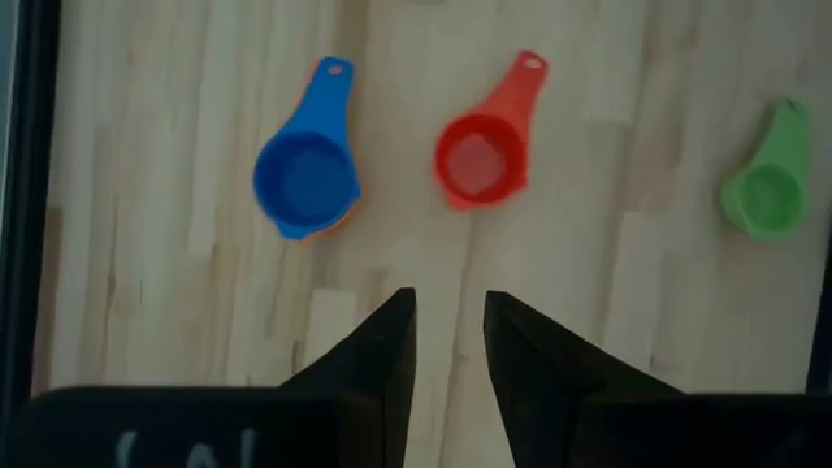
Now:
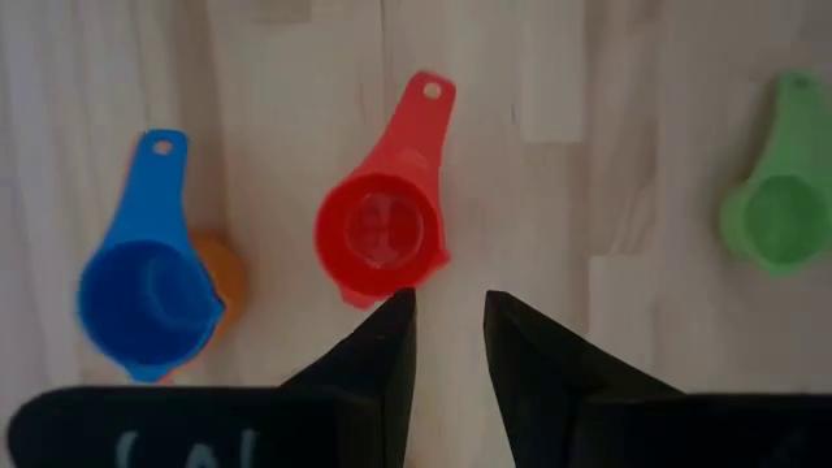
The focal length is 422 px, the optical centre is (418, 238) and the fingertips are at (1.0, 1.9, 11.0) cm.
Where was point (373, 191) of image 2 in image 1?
[477, 131]
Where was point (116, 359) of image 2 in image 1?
[272, 217]
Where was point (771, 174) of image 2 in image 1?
[765, 164]
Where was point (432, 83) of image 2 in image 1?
[532, 59]
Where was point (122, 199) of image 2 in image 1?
[302, 101]
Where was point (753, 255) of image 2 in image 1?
[746, 221]
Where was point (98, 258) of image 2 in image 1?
[276, 140]
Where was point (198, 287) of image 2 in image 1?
[343, 175]
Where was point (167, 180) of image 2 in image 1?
[336, 92]
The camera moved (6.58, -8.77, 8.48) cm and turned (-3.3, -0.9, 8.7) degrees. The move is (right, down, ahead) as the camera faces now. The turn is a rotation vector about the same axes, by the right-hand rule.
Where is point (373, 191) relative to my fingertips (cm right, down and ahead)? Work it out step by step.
In image 1: (477, 131)
Lens distortion: small
Without the rotation = (477, 131) rotated by (3.3, 0.9, -8.7) degrees = (466, 96)
Shift in y = 96 - 191 = -95 px
Pixels from centre = 96 - 238 = -142 px
Depth = (focal length * move down - pixels from centre * move ahead) / shift = (422 * (-8.77) - (-142) * 8.48) / (-95) = (-3700.94 - (-1204.16)) / (-95) = -2496.78 / (-95) = 26.3 cm
Right of the camera = (x - centre x) * depth / focal length = (373 - 418) * 26.3 / 422 = -2.8 cm
Down from the camera = (y - centre y) * depth / focal length = (191 - 238) * 26.3 / 422 = -2.9 cm
From the fingertips = (right, down, depth) - fingertips = (-2.8, -2.9, 26.3) - (1.0, 1.9, 11.0) = (-3.8, -4.8, 15.3) cm
Between the fingers? no
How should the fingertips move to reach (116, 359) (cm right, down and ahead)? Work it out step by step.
In image 1: (272, 217)
Lens distortion: small
Without the rotation = (272, 217) rotated by (3.3, 0.9, -8.7) degrees = (276, 215)
Shift in x = 276 - 116 = 160 px
Pixels from centre = 276 - 418 = -142 px
Depth = (focal length * move right - pixels from centre * move ahead) / shift = (422 * 6.58 - (-142) * 8.48) / 160 = (2776.76 - (-1204.16)) / 160 = 3980.92 / 160 = 24.9 cm
Right of the camera ~ -18.1 cm
Down from the camera ~ 7.3 cm
From the fingertips = (right, down, depth) - fingertips = (-18.1, 7.3, 24.9) - (1.0, 1.9, 11.0) = (-19.1, 5.4, 13.9) cm
Between the fingers? no
